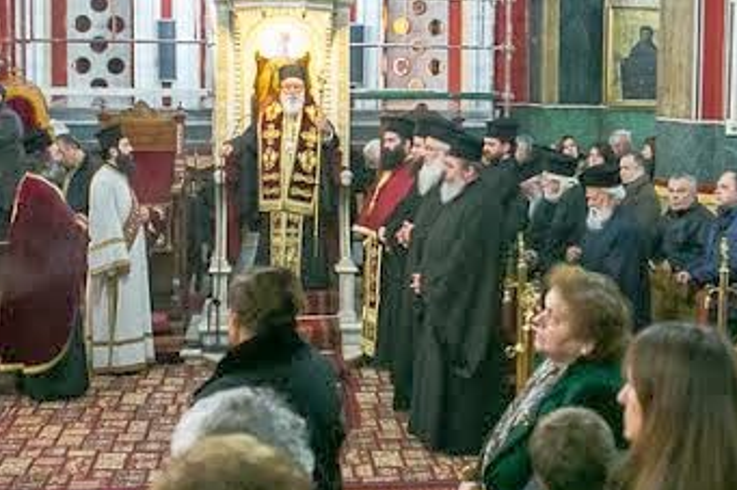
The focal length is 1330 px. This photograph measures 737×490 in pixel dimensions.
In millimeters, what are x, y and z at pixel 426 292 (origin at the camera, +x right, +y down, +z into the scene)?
(331, 266, 7491)

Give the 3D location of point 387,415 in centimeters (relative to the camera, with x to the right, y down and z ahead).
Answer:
(13, 107, 837)

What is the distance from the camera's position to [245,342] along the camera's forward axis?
387cm

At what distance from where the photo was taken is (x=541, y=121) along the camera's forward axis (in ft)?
55.5

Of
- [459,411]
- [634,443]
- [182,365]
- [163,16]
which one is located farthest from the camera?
[163,16]

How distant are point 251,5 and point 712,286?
451 centimetres

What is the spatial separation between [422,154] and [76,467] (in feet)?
10.3

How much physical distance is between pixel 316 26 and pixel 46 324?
11.3 feet

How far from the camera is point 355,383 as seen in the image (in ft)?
30.3

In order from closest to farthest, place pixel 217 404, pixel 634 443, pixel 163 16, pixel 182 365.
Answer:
pixel 634 443
pixel 217 404
pixel 182 365
pixel 163 16

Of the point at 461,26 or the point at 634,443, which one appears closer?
the point at 634,443

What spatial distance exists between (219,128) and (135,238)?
1959mm

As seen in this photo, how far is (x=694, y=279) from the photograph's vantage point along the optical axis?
806cm

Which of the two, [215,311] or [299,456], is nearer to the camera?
[299,456]

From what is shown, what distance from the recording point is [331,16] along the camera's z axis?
35.3 ft

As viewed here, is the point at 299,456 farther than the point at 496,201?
No

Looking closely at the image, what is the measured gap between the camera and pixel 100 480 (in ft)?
22.7

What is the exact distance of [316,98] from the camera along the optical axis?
10.5m

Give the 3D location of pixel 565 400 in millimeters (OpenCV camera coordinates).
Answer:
(549, 434, 3695)

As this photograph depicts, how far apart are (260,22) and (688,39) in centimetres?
341

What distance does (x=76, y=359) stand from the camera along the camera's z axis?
28.5ft

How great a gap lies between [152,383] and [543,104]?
353 inches

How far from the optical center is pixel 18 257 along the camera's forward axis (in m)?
8.55
